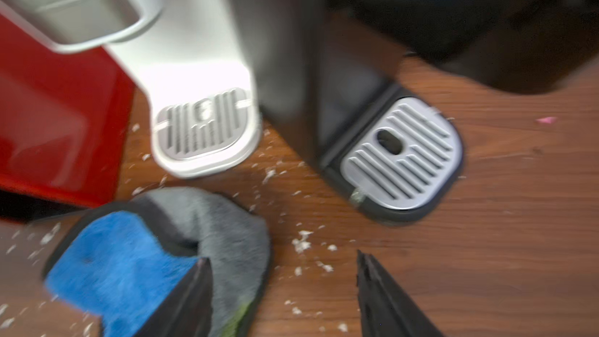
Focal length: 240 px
The physical width of the drip tray at <398, 166> comes out to 9.7 cm.
From the viewpoint of this photo, the blue fluffy cloth at <115, 273> is 17.8 cm away.
The distance from the camera to the red machine is 19.6 cm.
